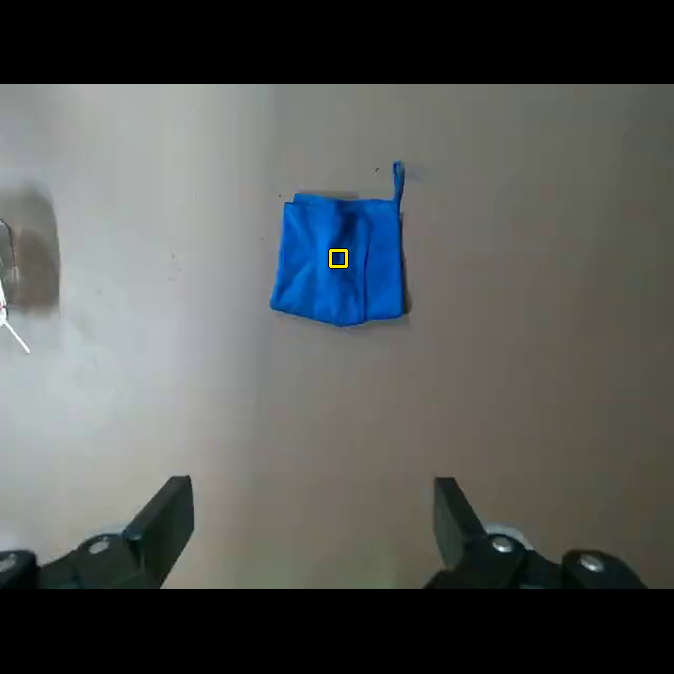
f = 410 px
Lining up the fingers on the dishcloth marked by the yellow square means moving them 0.007 metres to the right and 0.112 metres up.
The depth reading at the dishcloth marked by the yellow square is 0.493 metres.
